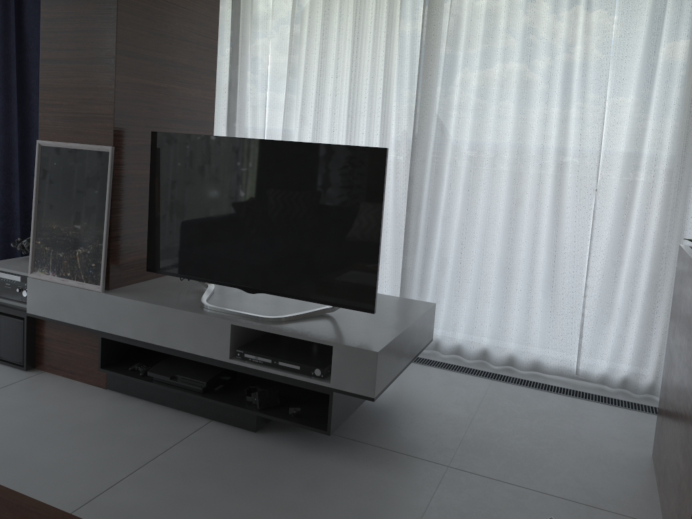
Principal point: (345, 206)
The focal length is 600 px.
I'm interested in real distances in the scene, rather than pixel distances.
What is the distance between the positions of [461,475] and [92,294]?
1877 millimetres

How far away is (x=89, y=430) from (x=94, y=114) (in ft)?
4.73

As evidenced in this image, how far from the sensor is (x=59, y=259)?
2984 millimetres

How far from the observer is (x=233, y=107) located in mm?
4339

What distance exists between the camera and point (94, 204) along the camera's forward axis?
2.89m

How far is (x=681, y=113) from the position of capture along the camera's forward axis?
3.19 m

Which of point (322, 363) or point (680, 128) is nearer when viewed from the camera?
point (322, 363)

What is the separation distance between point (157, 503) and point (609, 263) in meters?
2.61

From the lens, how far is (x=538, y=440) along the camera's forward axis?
9.04 ft

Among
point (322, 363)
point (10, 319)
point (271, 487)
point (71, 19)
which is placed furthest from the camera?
point (10, 319)

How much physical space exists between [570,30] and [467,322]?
1.82 meters

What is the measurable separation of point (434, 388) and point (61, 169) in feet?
7.42

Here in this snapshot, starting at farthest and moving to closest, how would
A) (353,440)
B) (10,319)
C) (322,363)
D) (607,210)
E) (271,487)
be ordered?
1. (607,210)
2. (10,319)
3. (353,440)
4. (322,363)
5. (271,487)

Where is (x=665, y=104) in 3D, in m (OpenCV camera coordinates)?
(1.72, -0.55, 3.20)

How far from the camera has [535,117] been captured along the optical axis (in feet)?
11.5

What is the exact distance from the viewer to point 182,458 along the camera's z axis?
2.39 meters

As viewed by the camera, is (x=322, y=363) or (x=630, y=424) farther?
(x=630, y=424)

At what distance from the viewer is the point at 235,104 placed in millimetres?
4344

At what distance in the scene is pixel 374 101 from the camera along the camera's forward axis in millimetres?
3893

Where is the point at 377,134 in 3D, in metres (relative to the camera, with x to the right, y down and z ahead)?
(0.21, -0.47, 3.94)

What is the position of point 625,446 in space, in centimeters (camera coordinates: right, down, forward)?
(129, 111, 276)

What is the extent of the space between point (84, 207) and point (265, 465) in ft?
4.92
